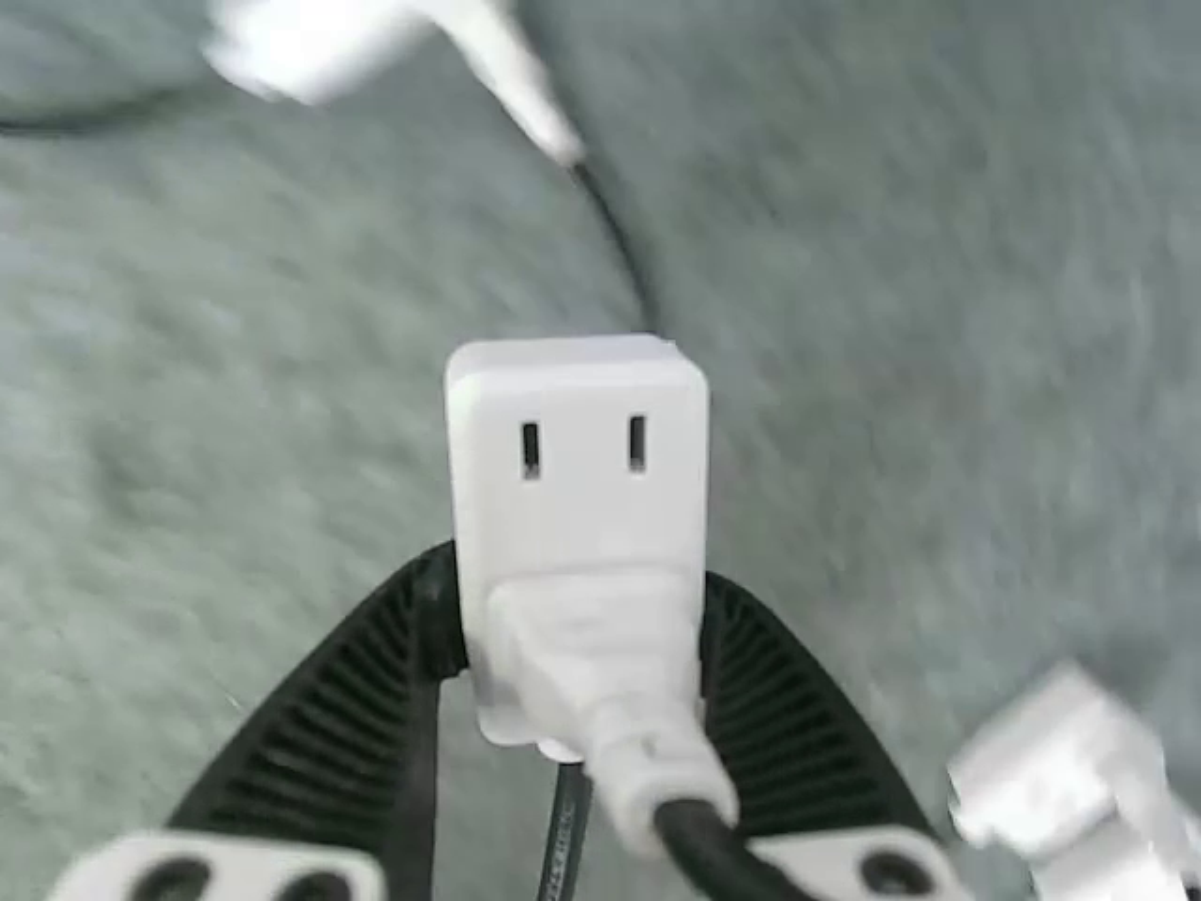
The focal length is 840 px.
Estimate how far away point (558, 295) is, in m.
0.206
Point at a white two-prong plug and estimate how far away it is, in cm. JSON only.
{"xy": [577, 432], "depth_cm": 10.9}
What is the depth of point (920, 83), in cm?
19.3
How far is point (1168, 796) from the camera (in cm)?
24.7
